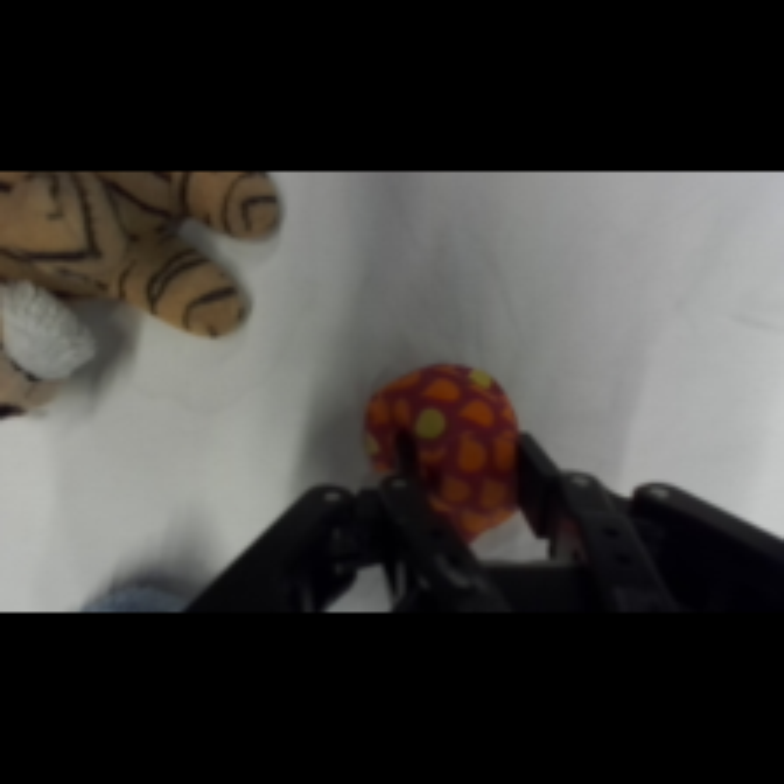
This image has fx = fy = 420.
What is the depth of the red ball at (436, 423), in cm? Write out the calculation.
True size ≈ 5.5 cm
Opposite edges: (389, 386), (512, 485)
Size in pixels = √((512 − 389)² + (485 − 386)²) = 158 px
Distance = focal length × true size / size in pixels = 420 × 5.5 / 158 = 14.6 cm
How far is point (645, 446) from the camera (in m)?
0.197
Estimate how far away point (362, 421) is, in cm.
18.1
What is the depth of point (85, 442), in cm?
16.8
